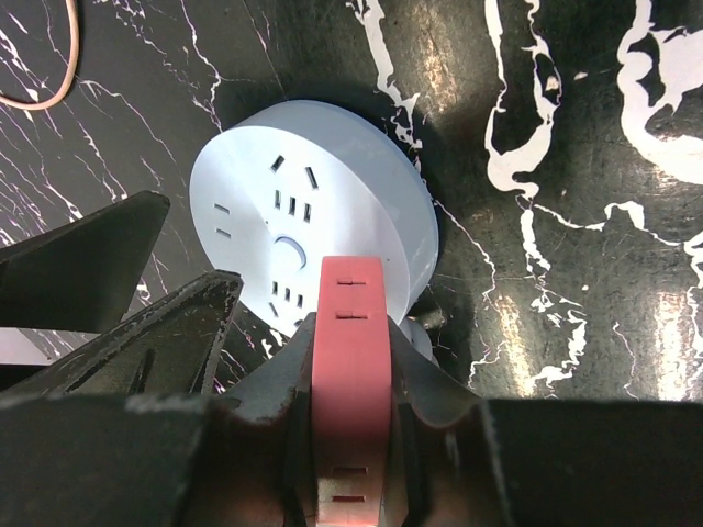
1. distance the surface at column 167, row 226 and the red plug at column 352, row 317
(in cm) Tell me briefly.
19.0 centimetres
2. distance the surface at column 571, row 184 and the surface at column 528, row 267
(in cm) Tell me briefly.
3.7 centimetres
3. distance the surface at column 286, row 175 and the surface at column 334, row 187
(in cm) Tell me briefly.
1.8 centimetres
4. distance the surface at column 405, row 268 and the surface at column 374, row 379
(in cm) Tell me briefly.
6.2 centimetres
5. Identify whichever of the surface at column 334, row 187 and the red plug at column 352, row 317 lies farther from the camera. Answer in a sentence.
The surface at column 334, row 187 sits farther back.
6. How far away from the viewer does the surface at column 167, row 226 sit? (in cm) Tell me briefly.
25.2 centimetres.
